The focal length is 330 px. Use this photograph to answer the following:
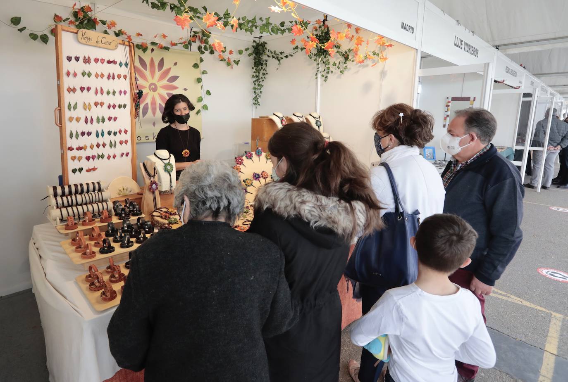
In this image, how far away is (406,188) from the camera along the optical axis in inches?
57.9

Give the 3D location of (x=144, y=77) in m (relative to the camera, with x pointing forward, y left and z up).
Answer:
(4.23, 1.80, 1.47)

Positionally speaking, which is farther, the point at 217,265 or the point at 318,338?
the point at 318,338

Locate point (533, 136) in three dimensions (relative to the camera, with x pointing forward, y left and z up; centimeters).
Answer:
(741, -560, 123)

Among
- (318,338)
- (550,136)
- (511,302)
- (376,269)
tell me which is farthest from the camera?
(550,136)

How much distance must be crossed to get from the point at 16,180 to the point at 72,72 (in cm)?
154

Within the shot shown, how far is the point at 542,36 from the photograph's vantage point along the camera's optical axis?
4.77 meters

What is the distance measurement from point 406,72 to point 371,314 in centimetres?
347

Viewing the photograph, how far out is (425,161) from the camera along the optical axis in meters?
1.56

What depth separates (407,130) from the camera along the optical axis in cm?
155

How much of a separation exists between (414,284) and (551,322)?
2.15m

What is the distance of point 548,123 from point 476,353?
7.59 m

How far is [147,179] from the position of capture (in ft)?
7.68

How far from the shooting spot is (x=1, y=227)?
311 centimetres

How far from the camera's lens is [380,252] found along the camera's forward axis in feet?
4.91

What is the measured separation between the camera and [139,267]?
2.77ft

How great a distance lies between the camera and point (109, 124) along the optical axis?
8.50 feet

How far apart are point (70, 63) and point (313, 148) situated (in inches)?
85.7

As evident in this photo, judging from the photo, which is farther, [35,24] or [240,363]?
[35,24]

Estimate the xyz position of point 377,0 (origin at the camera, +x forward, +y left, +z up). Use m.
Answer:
(2.83, -0.81, 1.64)

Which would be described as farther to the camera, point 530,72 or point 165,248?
point 530,72

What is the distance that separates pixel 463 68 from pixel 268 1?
7.31ft

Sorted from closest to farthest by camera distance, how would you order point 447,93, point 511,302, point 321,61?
1. point 511,302
2. point 321,61
3. point 447,93
